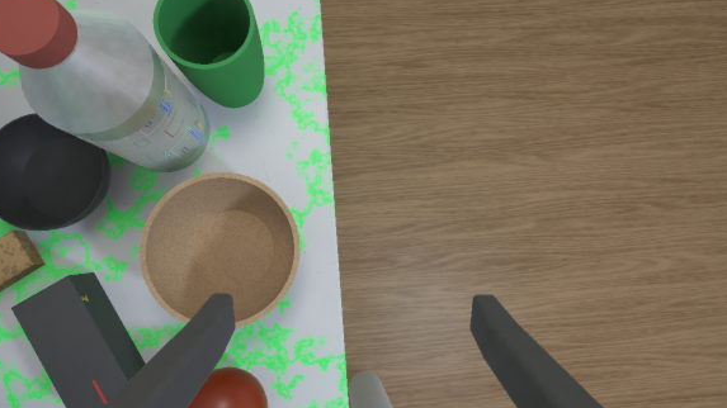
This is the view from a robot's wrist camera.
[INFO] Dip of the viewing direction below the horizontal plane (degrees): 82
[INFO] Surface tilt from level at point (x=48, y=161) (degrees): 0
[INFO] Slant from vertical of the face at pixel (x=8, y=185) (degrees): 24
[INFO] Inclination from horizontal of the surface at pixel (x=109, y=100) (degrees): 59
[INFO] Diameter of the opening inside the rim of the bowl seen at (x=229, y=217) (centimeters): 10
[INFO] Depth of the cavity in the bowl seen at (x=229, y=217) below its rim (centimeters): 4
